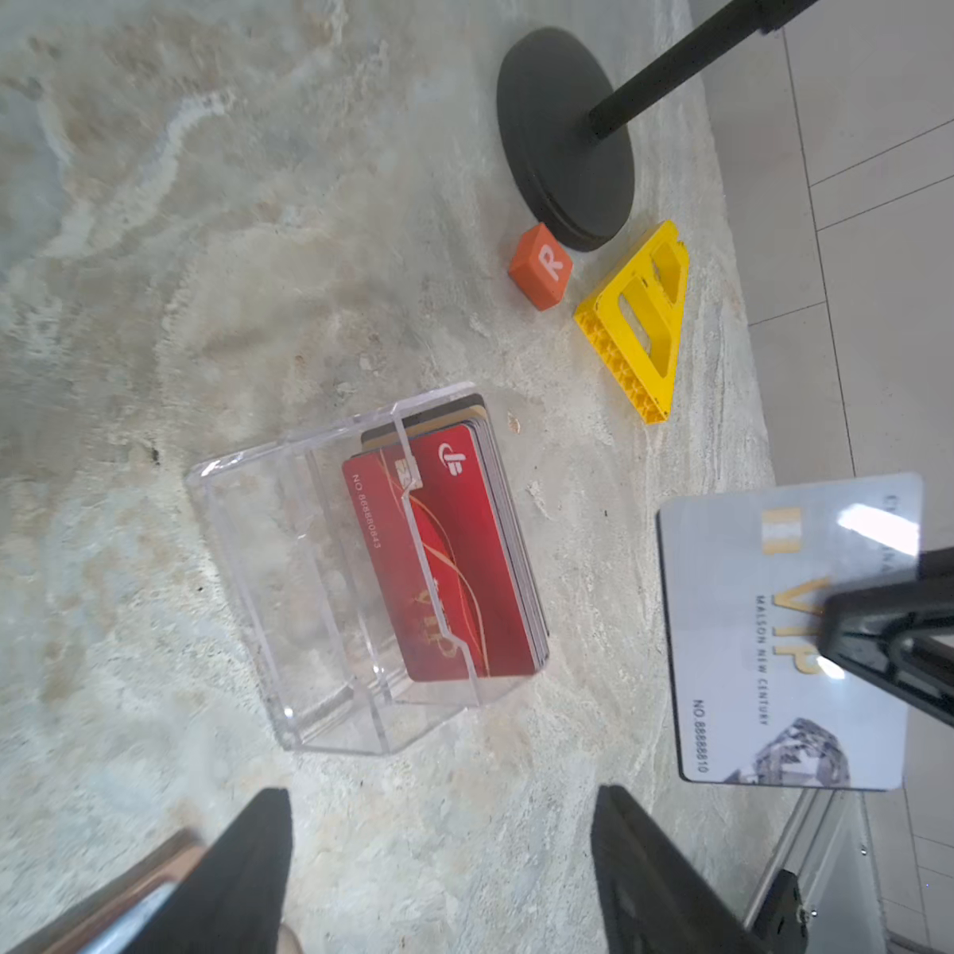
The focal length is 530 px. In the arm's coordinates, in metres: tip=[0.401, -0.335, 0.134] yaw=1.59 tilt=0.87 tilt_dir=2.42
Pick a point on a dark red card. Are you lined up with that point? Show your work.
Dark red card: at (446, 561)
Going straight down, the gripper lands at: (224, 696)
Gap right in the picture: about 0.061 m
Gap up in the picture: about 0.043 m
Picture right, in the arm's axes = (cos(yaw), sin(yaw)) = (cos(1.59), sin(1.59)) = (-0.019, 1.000)
Picture up, in the arm's axes = (-sin(yaw), cos(yaw)) = (-1.000, -0.019)
Move = gap right * picture right + gap up * picture up = 0.061 * (-0.019, 1.000) + 0.043 * (-1.000, -0.019) = (-0.044, 0.060) m
Goal = tip + move = (0.401, -0.335) + (-0.044, 0.060) = (0.357, -0.275) m
Length of the move = sqrt((-0.044)^2 + 0.060^2) = 0.074 m
Lined up (within 0.02 m)? 0.074 >= 0.02, so no
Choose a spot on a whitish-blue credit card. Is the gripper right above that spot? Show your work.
Whitish-blue credit card: at (788, 629)
Going straight down, the gripper lands at: (224, 696)
Gap right in the picture: about 0.119 m
Gap up in the picture: about 0.023 m
Picture right, in the arm's axes = (cos(yaw), sin(yaw)) = (cos(1.59), sin(1.59)) = (-0.019, 1.000)
Picture up, in the arm's axes = (-sin(yaw), cos(yaw)) = (-1.000, -0.019)
Move = gap right * picture right + gap up * picture up = 0.119 * (-0.019, 1.000) + 0.023 * (-1.000, -0.019) = (-0.025, 0.119) m
Goal = tip + move = (0.401, -0.335) + (-0.025, 0.119) = (0.376, -0.216) m
Length of the move = sqrt((-0.025)^2 + 0.119^2) = 0.122 m
Lined up (within 0.02 m)? 0.122 >= 0.02, so no
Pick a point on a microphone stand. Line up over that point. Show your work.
Microphone stand: at (565, 136)
Going straight down, the gripper lands at: (224, 696)
Gap right in the picture: about 0.180 m
Gap up in the picture: about 0.286 m
Picture right, in the arm's axes = (cos(yaw), sin(yaw)) = (cos(1.59), sin(1.59)) = (-0.019, 1.000)
Picture up, in the arm's axes = (-sin(yaw), cos(yaw)) = (-1.000, -0.019)
Move = gap right * picture right + gap up * picture up = 0.180 * (-0.019, 1.000) + 0.286 * (-1.000, -0.019) = (-0.289, 0.175) m
Goal = tip + move = (0.401, -0.335) + (-0.289, 0.175) = (0.112, -0.160) m
Length of the move = sqrt((-0.289)^2 + 0.175^2) = 0.338 m
Lined up before the move (within 0.02 m)? 0.338 >= 0.02, so no
